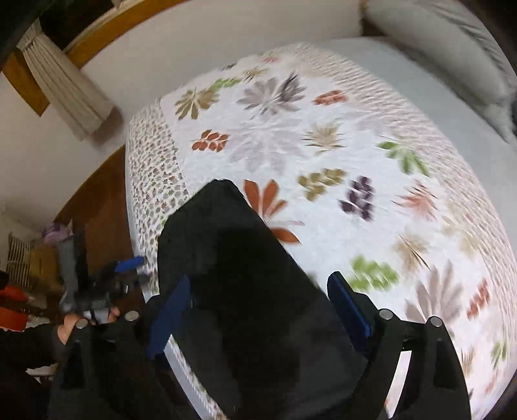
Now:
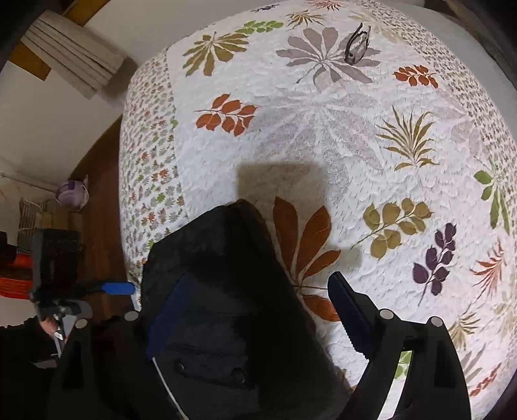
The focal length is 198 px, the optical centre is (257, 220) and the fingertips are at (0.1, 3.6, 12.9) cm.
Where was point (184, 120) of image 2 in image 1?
[182, 146]
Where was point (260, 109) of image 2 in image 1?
[231, 136]
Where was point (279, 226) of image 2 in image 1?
[248, 193]
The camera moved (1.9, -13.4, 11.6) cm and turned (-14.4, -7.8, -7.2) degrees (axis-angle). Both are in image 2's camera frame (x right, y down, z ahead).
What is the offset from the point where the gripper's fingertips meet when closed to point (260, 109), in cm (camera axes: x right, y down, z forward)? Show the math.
In image 1: (231, 136)
Lens distortion: large, but it mostly cancels out here
Without the rotation = (231, 136) rotated by (14.4, 7.8, 7.2) degrees = (272, 68)
Shift in y = 68 - 109 = -41 px
Pixels from centre = 68 - 220 = -152 px
Depth = (focal length · move down - pixels from centre · move ahead) / shift = (198 · (-13.4) - (-152) · 11.6) / (-41) = (-2653.2 - (-1763.2)) / (-41) = -890 / (-41) = 21.7 cm
Right of the camera ≈ 0.3 cm
Down from the camera ≈ -13.7 cm
From the fingertips = (right, down, depth) - fingertips = (0.3, -13.7, 21.7) - (0.1, 3.6, 12.9) = (0.2, -17.3, 8.8) cm
Would closing now pinch that exact spot? no
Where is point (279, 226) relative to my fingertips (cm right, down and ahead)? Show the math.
In image 1: (248, 193)
Lens distortion: small
Without the rotation = (248, 193) rotated by (14.4, 7.8, 7.2) degrees = (282, 140)
Shift in y = 140 - 226 = -86 px
Pixels from centre = 140 - 220 = -80 px
Depth = (focal length · move down - pixels from centre · move ahead) / shift = (198 · (-13.4) - (-80) · 11.6) / (-86) = (-2653.2 - (-928)) / (-86) = -1725.2 / (-86) = 20.1 cm
Right of the camera = (x - centre x) · depth / focal length = (279 - 257) · 20.1 / 198 = 2.2 cm
Down from the camera = (y - centre y) · depth / focal length = (226 - 220) · 20.1 / 198 = 0.6 cm
From the fingertips = (right, down, depth) - fingertips = (2.2, 0.6, 20.1) - (0.1, 3.6, 12.9) = (2.1, -3.0, 7.2) cm
Would closing now pinch that exact spot? no
